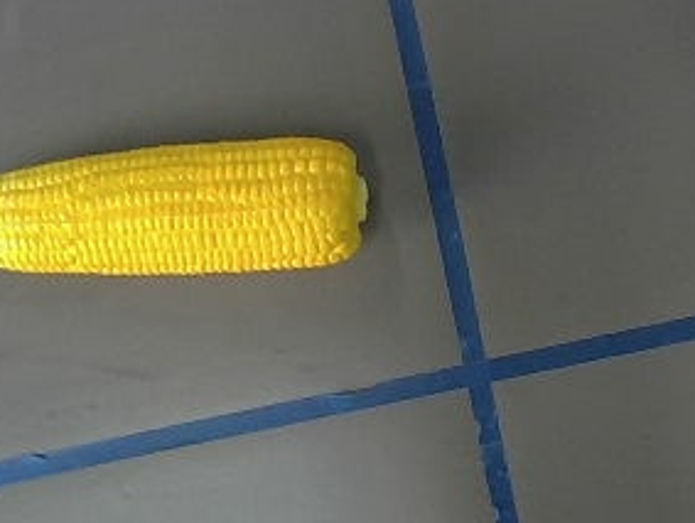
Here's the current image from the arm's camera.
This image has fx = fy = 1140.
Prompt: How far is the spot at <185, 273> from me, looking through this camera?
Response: 48.0 cm

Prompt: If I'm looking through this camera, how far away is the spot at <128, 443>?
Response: 47.8 cm

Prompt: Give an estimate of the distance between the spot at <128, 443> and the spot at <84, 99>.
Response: 14.5 cm

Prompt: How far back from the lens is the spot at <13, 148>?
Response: 48.4 cm

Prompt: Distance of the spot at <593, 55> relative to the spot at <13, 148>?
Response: 24.3 cm

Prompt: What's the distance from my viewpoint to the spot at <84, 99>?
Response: 48.4 cm

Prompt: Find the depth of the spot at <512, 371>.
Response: 47.4 cm

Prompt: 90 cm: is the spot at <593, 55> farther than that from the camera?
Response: no

